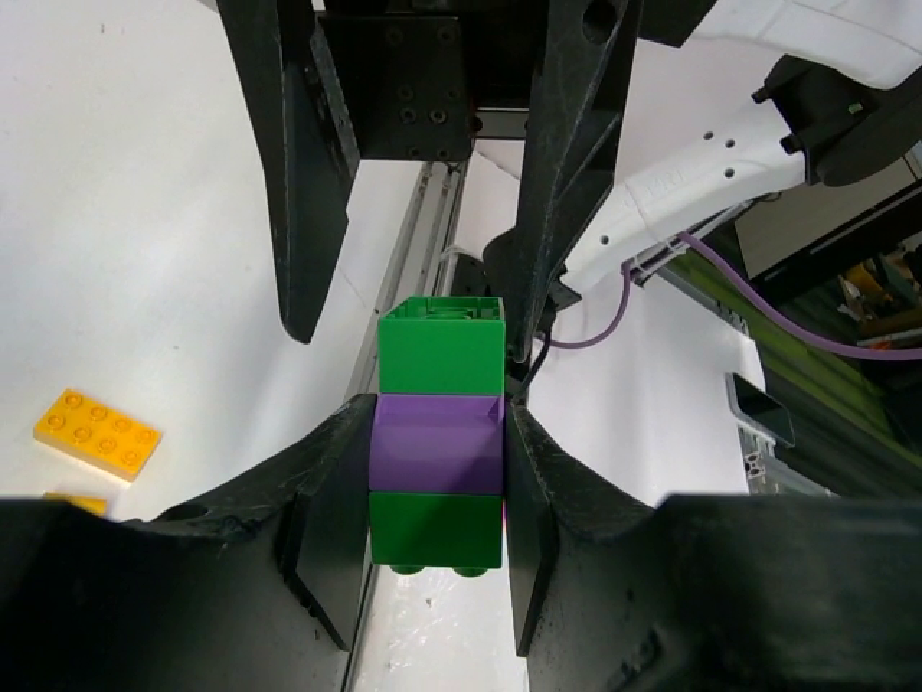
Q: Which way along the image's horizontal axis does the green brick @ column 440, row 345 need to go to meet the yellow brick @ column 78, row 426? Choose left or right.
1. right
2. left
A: 2. left
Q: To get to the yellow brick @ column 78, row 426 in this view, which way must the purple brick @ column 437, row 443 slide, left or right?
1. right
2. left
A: 2. left
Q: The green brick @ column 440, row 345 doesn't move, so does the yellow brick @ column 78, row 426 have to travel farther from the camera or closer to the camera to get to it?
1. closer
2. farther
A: 1. closer
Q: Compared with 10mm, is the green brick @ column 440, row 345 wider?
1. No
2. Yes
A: 2. Yes
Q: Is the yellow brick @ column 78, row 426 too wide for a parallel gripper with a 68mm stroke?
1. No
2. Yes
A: 1. No
